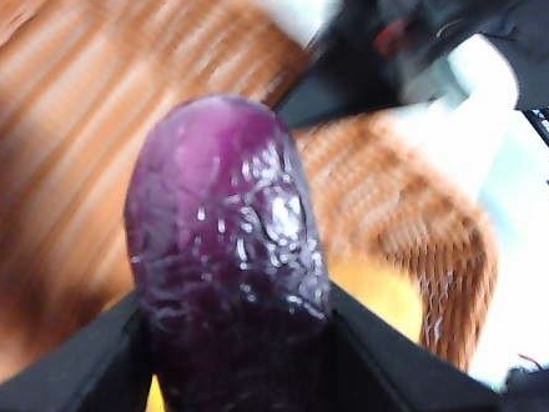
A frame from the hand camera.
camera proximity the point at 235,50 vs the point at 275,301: the point at 275,301
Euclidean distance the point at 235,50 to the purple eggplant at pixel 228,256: 23 cm
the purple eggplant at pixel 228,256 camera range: 9 cm
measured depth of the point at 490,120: 65 cm
